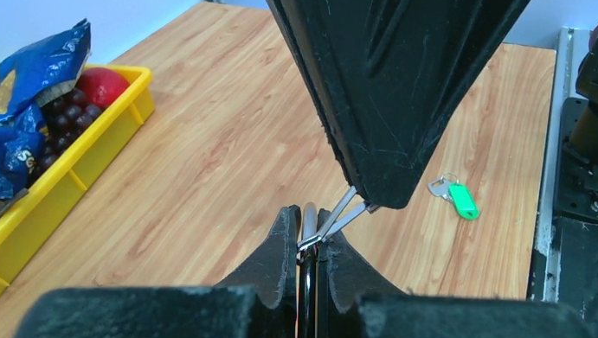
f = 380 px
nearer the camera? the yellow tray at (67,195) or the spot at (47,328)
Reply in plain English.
Between the yellow tray at (67,195) and the spot at (47,328), the one that comes first in depth is the spot at (47,328).
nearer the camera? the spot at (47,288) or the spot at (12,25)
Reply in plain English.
Between the spot at (47,288) and the spot at (12,25), the one that comes first in depth is the spot at (47,288).
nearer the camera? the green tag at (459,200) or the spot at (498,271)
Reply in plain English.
Between the green tag at (459,200) and the spot at (498,271), the one that comes first in depth is the spot at (498,271).
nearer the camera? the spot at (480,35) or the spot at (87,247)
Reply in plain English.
Between the spot at (480,35) and the spot at (87,247), the one that comes first in depth is the spot at (480,35).
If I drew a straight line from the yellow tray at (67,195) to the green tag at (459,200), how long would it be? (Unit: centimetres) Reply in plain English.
Measured in 3D, the distance from the yellow tray at (67,195) to the green tag at (459,200) is 43.2 cm.
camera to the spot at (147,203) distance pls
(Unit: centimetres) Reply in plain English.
Seen from the camera, the spot at (147,203) lies at a depth of 43.8 cm.
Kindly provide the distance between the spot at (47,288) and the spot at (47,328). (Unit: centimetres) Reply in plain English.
Taking depth into account, the spot at (47,288) and the spot at (47,328) are 42.3 cm apart.
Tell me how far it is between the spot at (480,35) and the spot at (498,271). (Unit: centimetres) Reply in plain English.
The distance separating the spot at (480,35) and the spot at (498,271) is roughly 31.6 cm.
